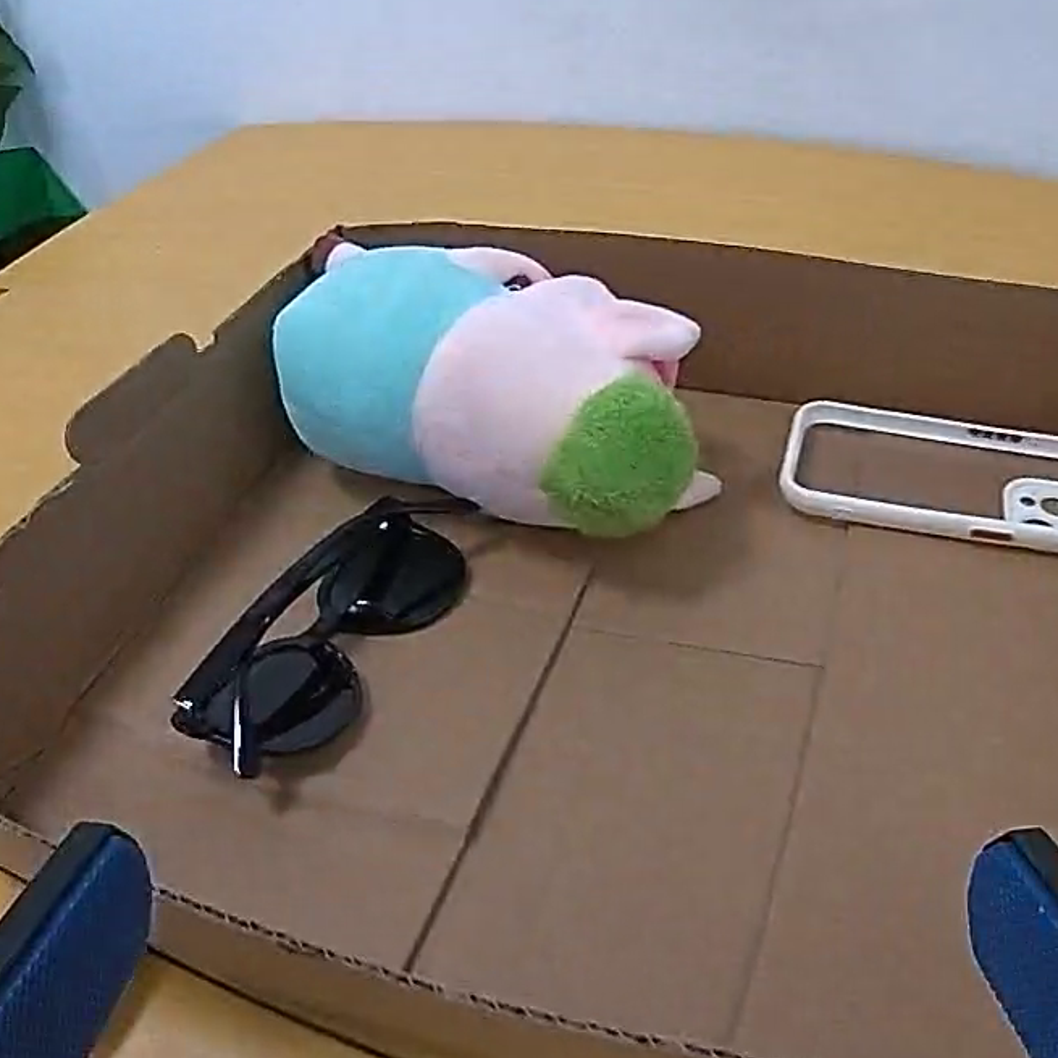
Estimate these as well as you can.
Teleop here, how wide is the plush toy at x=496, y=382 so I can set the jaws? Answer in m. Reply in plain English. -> Something like 0.102 m.
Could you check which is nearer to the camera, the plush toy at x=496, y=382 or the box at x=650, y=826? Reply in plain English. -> The nearer one is the box.
